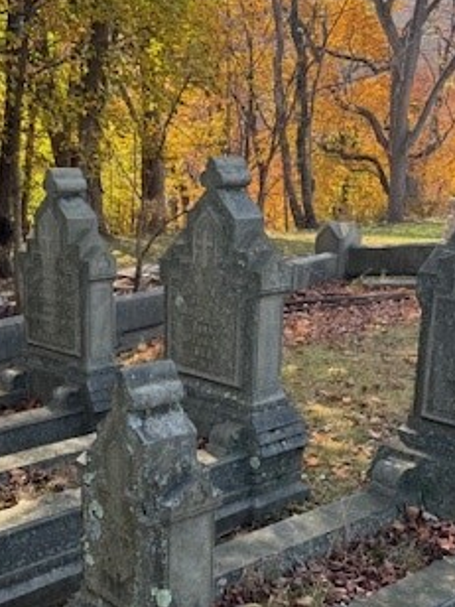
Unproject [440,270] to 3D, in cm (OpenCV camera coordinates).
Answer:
(141, -20, 584)

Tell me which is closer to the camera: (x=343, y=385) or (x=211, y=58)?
(x=343, y=385)

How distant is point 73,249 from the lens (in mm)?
7697

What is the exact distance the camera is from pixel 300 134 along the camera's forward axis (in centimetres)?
2685

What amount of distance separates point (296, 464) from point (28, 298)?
3196mm

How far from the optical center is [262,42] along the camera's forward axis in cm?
2960

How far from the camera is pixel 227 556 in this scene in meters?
4.97

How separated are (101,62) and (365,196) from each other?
29.0m

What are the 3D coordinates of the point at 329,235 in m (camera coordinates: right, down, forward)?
(1.90, -1.24, 16.32)

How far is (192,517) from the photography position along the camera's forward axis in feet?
11.8

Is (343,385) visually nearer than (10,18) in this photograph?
Yes

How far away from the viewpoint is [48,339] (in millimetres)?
8201

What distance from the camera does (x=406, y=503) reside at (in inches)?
237

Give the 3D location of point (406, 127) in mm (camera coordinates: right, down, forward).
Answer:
(5136, -5030, 25652)

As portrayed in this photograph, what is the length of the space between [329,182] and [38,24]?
28.3 meters

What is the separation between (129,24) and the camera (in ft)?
43.6

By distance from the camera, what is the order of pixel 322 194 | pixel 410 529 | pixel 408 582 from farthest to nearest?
pixel 322 194, pixel 410 529, pixel 408 582

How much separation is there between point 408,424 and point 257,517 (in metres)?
1.44

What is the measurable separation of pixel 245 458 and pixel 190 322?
1273 millimetres

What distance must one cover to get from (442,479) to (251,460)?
59.7 inches

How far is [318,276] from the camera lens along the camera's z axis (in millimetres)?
15846

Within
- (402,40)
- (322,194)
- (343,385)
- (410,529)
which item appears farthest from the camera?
(322,194)

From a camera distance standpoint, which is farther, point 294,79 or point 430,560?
point 294,79
